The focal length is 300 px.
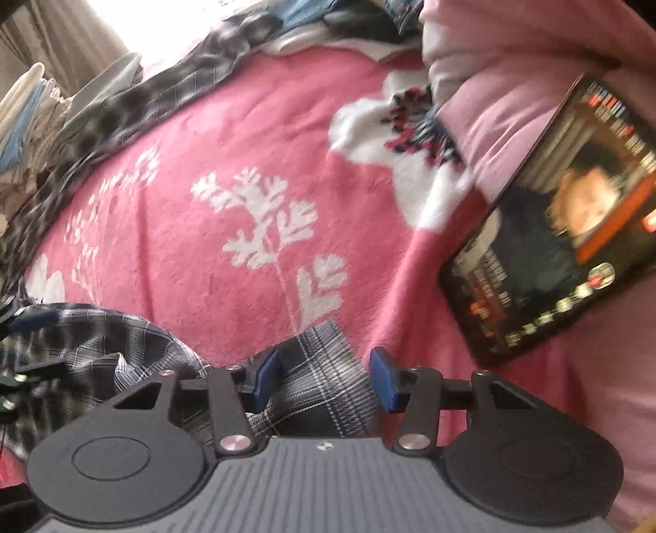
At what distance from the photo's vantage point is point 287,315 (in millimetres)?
183

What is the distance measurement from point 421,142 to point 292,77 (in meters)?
0.168

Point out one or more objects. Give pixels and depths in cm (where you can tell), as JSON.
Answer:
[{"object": "phone", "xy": [554, 230]}, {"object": "black-and-white plaid shirt", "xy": [135, 353], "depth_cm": 15.3}]

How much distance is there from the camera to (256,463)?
0.049 m

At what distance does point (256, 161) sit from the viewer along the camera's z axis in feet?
0.758

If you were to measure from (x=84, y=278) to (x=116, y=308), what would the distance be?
0.078m

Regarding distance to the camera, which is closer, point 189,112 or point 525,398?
point 525,398

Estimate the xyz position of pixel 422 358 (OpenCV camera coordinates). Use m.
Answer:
(0.054, 0.042, 0.156)

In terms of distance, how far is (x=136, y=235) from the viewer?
0.239m

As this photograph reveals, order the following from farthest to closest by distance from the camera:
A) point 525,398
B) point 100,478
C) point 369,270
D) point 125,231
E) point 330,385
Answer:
point 125,231
point 369,270
point 330,385
point 525,398
point 100,478

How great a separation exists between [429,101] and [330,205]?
0.136m

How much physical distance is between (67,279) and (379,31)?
1.481 ft

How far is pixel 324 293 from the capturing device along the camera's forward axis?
0.182m

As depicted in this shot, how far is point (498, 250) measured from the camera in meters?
0.129

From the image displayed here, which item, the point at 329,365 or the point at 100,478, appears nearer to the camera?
the point at 100,478

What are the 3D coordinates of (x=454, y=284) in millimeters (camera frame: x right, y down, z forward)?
(72, 2, 158)

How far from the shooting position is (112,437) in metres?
0.046

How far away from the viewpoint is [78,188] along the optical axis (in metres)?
0.316
